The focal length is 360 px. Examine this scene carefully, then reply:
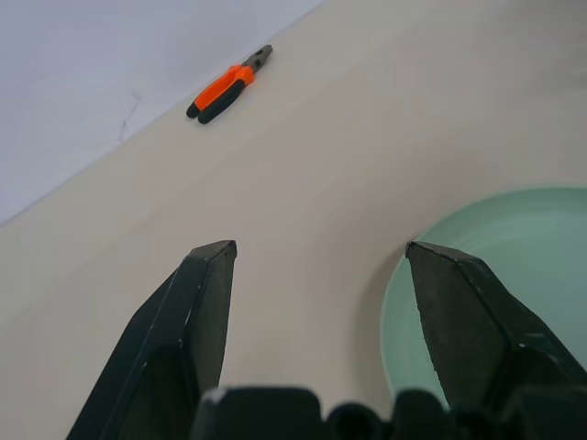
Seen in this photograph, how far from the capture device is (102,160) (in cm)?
47.9

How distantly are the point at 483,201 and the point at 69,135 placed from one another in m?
0.471

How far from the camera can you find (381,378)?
0.650ft

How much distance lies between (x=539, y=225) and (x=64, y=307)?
0.386 metres

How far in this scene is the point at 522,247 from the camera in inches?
8.62

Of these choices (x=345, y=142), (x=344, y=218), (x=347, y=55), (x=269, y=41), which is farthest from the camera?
(x=269, y=41)

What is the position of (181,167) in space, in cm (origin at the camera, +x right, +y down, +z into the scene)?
(-12.5, -6.2, 40.4)

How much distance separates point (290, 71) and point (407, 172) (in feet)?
0.788

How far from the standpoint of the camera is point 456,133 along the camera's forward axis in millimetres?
294

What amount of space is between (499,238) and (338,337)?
4.67 inches

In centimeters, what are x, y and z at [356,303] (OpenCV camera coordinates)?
(4.0, 5.2, 23.1)

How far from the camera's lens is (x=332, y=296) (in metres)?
0.241

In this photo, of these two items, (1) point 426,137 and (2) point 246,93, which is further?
(2) point 246,93

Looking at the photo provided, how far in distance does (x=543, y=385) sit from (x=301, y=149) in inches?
12.12

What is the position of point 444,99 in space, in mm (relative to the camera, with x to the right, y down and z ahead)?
(136, -112, 323)

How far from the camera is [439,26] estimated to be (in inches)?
15.61

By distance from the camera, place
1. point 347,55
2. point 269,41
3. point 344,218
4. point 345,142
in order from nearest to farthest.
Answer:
point 344,218
point 345,142
point 347,55
point 269,41

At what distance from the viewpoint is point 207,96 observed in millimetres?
457

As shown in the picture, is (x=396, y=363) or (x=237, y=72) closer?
(x=396, y=363)

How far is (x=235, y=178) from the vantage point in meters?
0.359

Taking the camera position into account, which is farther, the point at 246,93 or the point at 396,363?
the point at 246,93

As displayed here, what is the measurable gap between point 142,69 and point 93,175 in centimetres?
15.1

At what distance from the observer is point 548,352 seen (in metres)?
0.061
